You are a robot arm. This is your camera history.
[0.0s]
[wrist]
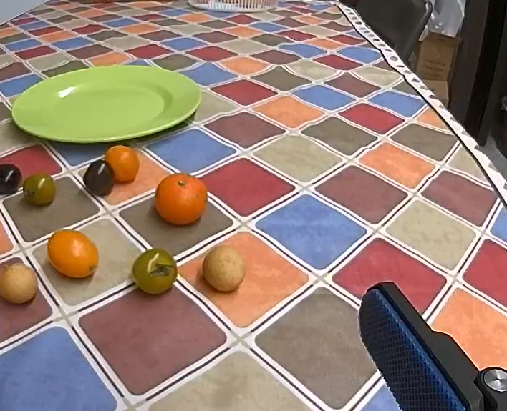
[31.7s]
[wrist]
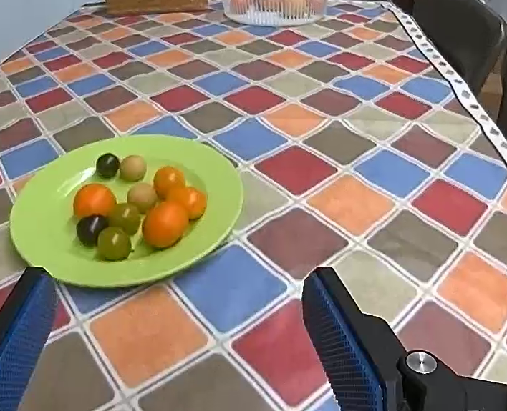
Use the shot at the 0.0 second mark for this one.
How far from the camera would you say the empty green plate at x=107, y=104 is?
It's 19 inches away.

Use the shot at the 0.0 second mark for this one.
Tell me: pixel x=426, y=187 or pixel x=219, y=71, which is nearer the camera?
Pixel x=426, y=187 is closest.

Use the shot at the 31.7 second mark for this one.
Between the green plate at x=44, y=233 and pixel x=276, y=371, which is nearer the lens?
Should be pixel x=276, y=371.

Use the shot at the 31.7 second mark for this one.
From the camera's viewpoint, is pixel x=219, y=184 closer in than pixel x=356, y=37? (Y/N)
Y

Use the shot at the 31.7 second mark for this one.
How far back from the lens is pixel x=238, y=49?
Looks like 30 inches.

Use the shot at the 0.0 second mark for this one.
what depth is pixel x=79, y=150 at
About 16 inches.

